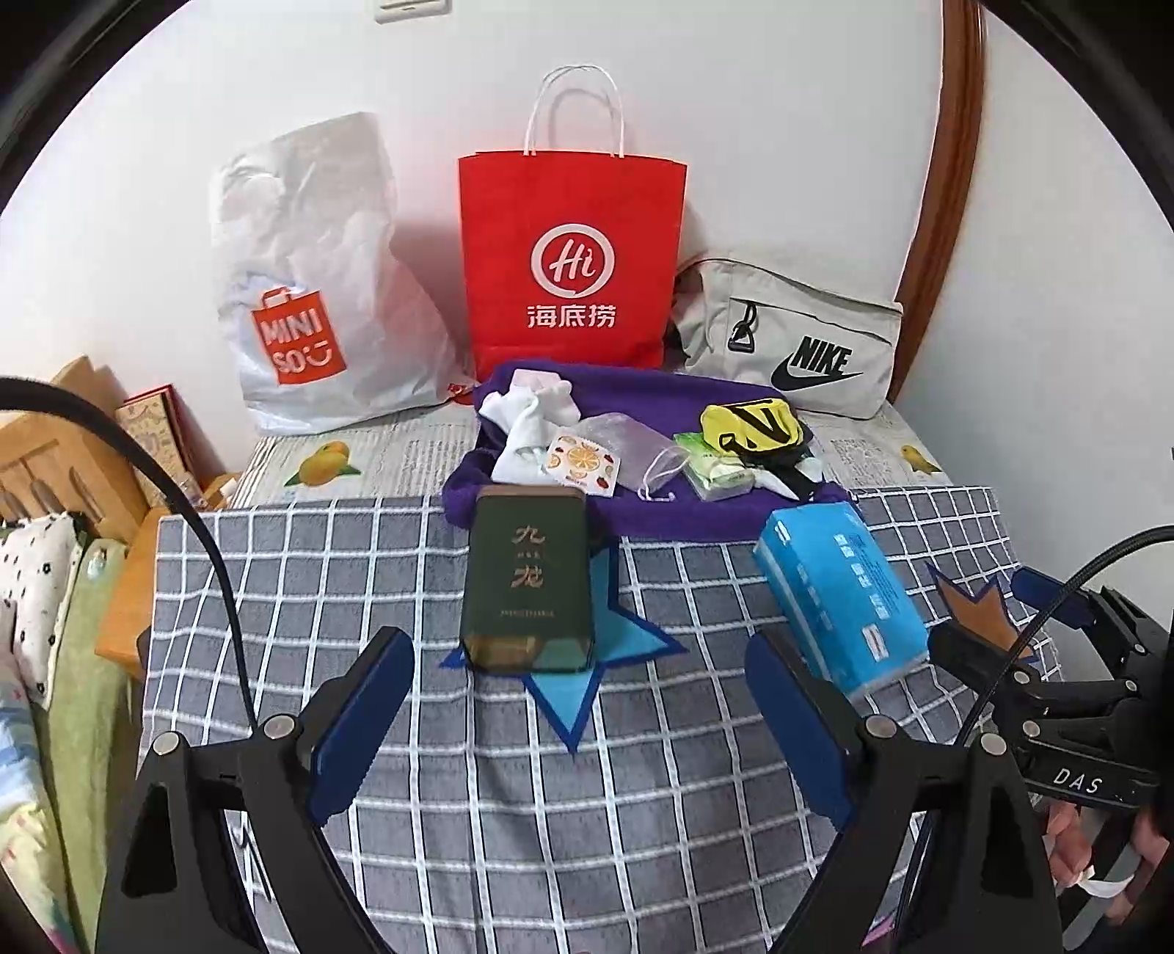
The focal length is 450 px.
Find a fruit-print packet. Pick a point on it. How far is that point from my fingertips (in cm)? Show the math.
Where the fingertips would meet: pixel (578, 627), depth ≈ 13.1 cm
Fruit-print packet: pixel (582, 463), depth ≈ 38.8 cm
Forward = object depth - fingertip depth = 38.8 - 13.1 = 25.7 cm
Right of the fingertips ≈ 0.3 cm
Down from the fingertips ≈ -7.5 cm
Distance = √(forward² + right² + down²) = √(25.7² + 0.3² + (-7.5)²) = 26.8 cm
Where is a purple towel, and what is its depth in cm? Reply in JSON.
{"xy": [660, 513], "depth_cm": 35.7}
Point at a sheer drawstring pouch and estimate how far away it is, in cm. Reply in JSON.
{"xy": [629, 446], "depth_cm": 42.1}
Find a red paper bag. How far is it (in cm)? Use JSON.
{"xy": [571, 263], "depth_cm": 41.9}
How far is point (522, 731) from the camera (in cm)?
26.5
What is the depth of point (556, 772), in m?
0.25
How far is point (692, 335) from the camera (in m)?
0.52
